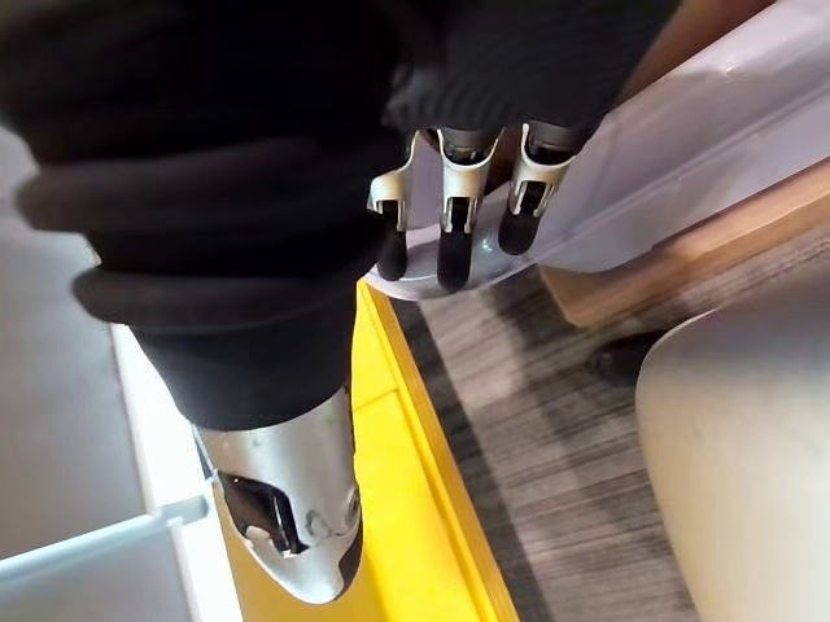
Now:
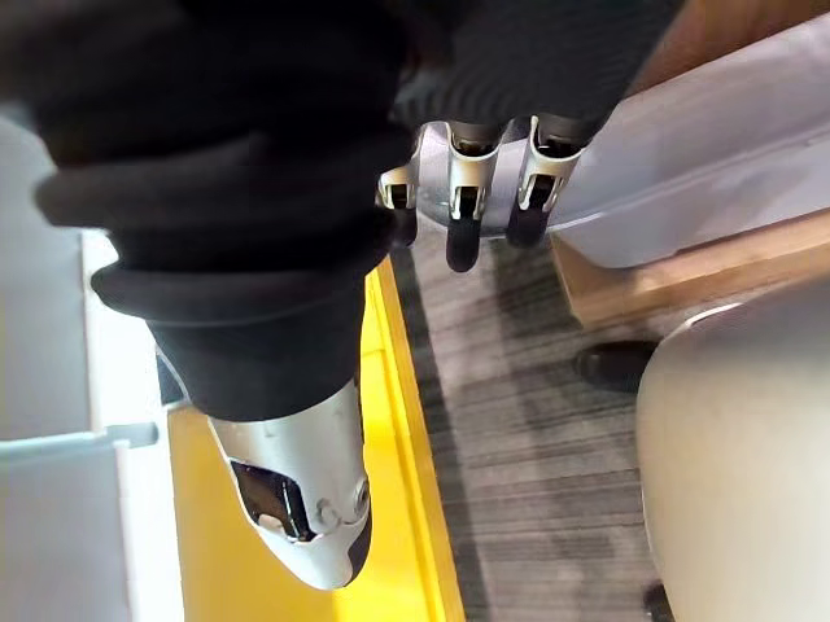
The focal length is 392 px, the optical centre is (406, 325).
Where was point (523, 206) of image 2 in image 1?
moved
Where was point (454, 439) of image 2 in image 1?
[487, 462]
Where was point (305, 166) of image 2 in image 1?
on the gripper
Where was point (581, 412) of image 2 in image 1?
[606, 412]
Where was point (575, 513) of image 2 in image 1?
[622, 516]
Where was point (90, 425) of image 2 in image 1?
[145, 508]
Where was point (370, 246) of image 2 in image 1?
on the gripper
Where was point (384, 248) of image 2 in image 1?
on the gripper
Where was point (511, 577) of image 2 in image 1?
[573, 593]
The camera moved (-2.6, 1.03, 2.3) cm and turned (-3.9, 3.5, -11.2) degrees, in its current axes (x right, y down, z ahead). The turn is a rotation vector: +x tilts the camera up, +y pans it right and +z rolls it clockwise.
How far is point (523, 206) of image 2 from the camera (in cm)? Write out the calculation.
In image 1: it moved, so can't triangulate
Depth ≈ 15.4 cm
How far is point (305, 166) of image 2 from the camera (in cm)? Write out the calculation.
In image 1: it moves with the camera, so can't triangulate
Depth ≈ 5.0 cm
